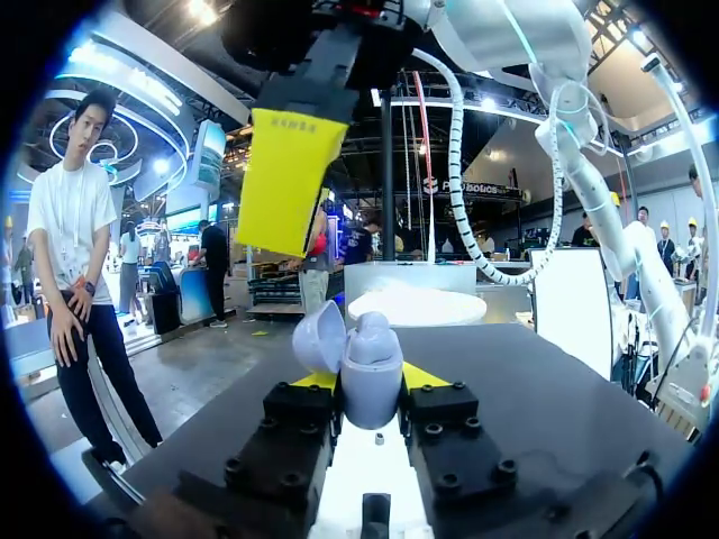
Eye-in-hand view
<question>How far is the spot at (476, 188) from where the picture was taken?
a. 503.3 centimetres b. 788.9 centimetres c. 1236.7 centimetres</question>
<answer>a.</answer>
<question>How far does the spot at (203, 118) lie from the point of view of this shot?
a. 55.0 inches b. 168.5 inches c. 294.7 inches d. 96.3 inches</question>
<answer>d.</answer>
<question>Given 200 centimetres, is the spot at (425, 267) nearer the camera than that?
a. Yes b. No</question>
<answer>a.</answer>
